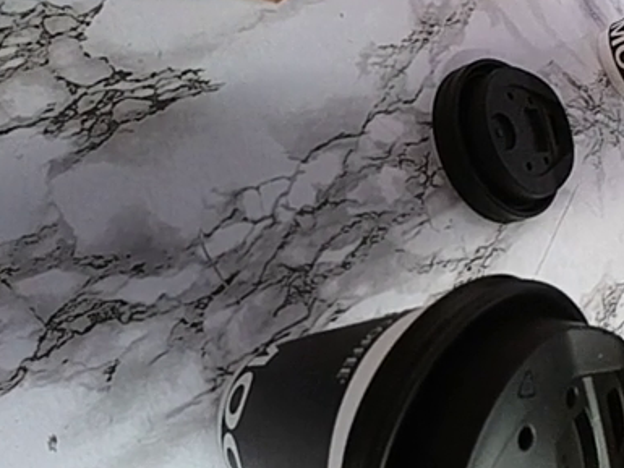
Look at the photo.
does the spot at column 81, row 408 exceed 10 cm in distance from the camera
Yes or no?
=> yes
Let me know how far beyond the spot at column 57, row 336 the spot at column 182, row 59 sits along the viewing direction.
=> Roughly 3.8 cm farther from the camera.
Say the depth of the cup at column 294, row 416.
=> Approximately 12.5 cm.
How far is the spot at column 511, row 386 from where the picture was taken?
=> Approximately 9.0 cm.
Would the spot at column 26, row 344 be farther from the viewpoint than the loose flat black lid at column 504, row 141? Yes or no?
=> no
How far apart are the loose flat black lid at column 504, row 141 and the cup at column 294, row 416 in real space, point to point?
=> Straight line: 19.0 cm.
What is the distance between the camera and the spot at column 151, row 284?
=> The depth is 18.5 cm.
how far is it the spot at column 151, row 284 to the spot at column 15, row 193
=> Roughly 5.7 cm in a straight line.
